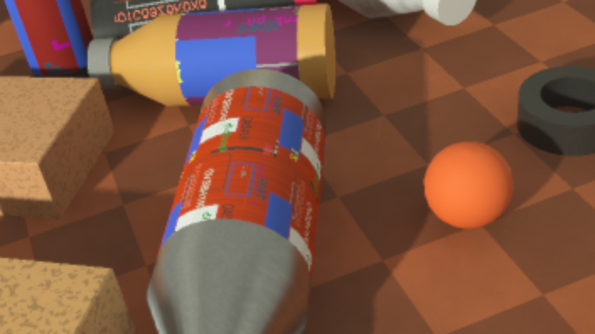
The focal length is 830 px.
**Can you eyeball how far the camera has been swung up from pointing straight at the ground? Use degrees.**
51°

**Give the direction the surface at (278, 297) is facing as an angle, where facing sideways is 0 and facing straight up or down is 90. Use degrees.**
27°

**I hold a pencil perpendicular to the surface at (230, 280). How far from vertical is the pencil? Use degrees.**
32°

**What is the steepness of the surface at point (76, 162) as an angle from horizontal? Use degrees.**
90°

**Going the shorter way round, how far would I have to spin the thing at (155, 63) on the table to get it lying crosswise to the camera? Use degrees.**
6°

